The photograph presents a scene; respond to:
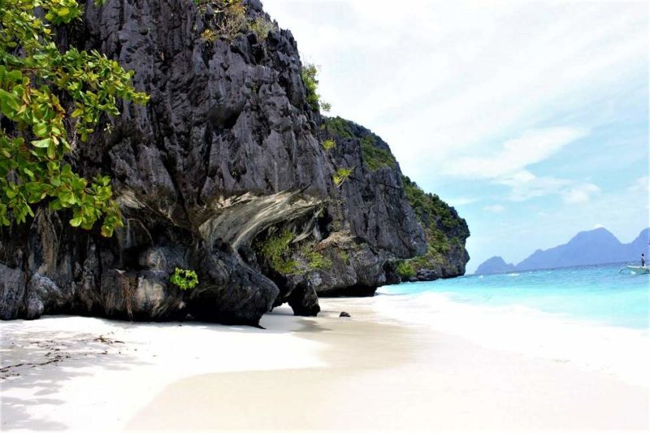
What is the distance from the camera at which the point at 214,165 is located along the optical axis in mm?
10328

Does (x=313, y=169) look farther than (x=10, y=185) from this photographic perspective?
Yes

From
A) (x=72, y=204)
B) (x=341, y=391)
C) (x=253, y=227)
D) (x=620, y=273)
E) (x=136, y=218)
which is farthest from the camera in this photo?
(x=620, y=273)

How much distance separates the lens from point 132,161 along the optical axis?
999cm

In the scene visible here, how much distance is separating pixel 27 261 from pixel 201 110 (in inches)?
218

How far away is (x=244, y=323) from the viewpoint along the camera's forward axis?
38.8 feet

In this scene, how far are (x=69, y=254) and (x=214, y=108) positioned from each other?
5.30 meters

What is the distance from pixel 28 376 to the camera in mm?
4645

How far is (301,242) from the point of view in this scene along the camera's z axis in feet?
61.7

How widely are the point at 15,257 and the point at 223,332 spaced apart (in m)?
4.98

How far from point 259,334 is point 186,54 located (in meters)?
8.06

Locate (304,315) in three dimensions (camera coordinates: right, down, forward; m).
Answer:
(-0.88, 4.23, 16.86)

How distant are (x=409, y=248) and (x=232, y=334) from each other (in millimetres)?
42915

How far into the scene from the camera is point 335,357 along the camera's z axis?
718 cm

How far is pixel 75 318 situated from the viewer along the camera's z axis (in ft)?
30.4

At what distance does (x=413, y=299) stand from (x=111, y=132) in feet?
84.9

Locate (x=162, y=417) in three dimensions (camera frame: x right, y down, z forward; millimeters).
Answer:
(-1610, 1984, 3908)

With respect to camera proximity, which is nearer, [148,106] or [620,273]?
[148,106]

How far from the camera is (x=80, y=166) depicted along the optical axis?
396 inches

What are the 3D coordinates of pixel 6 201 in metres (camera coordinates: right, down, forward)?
(-3.36, -0.16, 4.16)

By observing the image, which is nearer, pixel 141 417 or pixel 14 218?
pixel 141 417

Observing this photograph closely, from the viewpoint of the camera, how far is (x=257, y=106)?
11531 mm

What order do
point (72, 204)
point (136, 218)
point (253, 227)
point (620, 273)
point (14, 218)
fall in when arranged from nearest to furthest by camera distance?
point (72, 204) < point (14, 218) < point (136, 218) < point (253, 227) < point (620, 273)
